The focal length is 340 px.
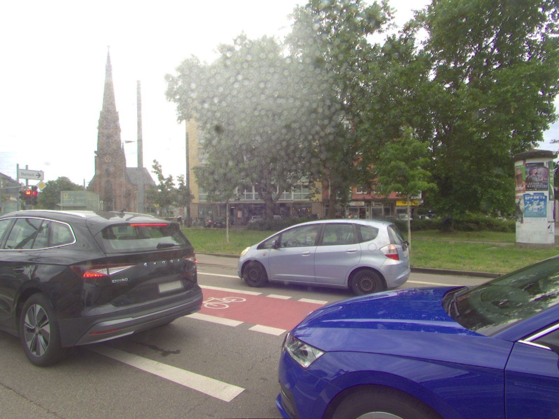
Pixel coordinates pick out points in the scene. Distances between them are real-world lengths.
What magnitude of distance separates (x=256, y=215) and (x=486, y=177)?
33.4 meters

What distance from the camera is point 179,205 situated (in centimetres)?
3674

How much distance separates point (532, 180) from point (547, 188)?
24.2 inches

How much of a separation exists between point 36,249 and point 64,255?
66 cm

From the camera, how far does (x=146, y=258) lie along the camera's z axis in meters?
3.59

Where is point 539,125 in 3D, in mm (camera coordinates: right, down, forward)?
(16593, -5156, 23216)

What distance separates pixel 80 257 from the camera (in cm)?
337

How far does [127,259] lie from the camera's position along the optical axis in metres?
3.38

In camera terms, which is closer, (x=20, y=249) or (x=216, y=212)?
(x=20, y=249)

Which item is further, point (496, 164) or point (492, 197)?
point (496, 164)

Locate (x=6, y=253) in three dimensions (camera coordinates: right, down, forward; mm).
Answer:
(-3233, 501, 3851)

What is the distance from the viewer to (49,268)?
11.0 ft

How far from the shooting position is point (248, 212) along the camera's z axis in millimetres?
51005

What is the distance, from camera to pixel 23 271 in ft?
11.5

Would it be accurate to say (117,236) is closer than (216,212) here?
Yes

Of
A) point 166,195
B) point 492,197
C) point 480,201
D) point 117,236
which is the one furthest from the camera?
point 166,195

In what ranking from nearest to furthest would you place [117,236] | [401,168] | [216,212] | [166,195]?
[117,236] → [401,168] → [166,195] → [216,212]

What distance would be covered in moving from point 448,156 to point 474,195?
3407 millimetres

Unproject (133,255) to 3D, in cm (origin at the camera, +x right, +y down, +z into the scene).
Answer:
(-157, 48, 358)

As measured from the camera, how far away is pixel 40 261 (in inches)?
136

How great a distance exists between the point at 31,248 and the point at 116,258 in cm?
130

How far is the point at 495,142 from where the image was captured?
22.0 m

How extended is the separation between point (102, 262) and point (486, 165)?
27729 mm
